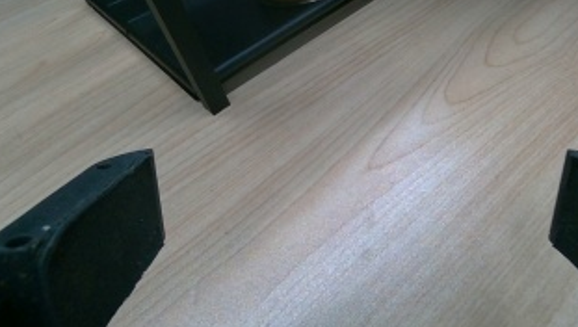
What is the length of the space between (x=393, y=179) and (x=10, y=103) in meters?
0.198

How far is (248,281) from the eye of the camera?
11.6cm

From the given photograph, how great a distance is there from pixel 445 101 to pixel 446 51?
0.106ft

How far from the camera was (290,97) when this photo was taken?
16.8 cm

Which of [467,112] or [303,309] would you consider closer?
[303,309]

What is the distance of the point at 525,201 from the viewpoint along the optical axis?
4.38 inches

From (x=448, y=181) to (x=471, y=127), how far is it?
0.082 ft

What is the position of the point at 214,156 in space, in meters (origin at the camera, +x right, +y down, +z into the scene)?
(-0.028, -0.003, 0.154)

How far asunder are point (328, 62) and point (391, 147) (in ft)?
0.200

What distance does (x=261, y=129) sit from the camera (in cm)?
15.9

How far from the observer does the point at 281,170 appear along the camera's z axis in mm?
142

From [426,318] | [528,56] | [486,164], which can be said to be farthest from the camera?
[528,56]

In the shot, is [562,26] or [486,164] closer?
[486,164]

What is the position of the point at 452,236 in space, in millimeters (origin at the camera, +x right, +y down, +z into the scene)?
(45, 20, 110)

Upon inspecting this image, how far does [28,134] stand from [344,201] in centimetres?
15.1

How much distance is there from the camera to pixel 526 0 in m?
0.176

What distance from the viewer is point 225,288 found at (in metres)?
0.116

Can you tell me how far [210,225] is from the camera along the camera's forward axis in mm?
133

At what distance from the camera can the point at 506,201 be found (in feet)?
0.370

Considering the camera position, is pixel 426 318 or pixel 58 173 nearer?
pixel 426 318

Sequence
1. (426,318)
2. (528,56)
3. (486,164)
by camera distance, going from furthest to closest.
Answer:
(528,56) → (486,164) → (426,318)

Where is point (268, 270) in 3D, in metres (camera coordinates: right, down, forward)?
(-0.006, 0.030, 0.117)

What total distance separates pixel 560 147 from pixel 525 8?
0.285ft
